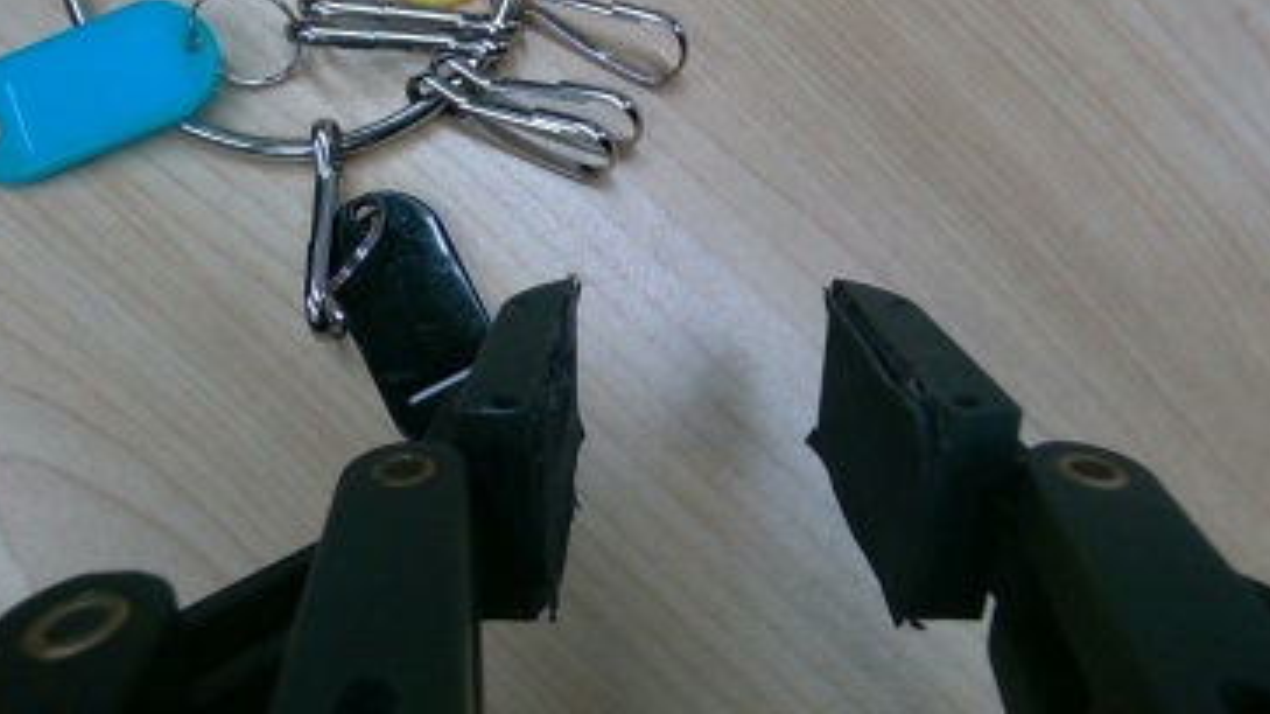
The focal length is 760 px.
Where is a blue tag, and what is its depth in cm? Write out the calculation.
Pixel: (103, 85)
Edge pixels: (59, 36), (108, 153)
Apparent span = √((108 - 59)² + (153 - 36)²) = 127 px
Physical span ≈ 2.1 cm
Depth = focal length · physical span / apparent span = 760 · 2.1 / 127 = 12.6 cm
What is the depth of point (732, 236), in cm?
14.0
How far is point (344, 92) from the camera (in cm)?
13.8
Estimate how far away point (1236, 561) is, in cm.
13.9
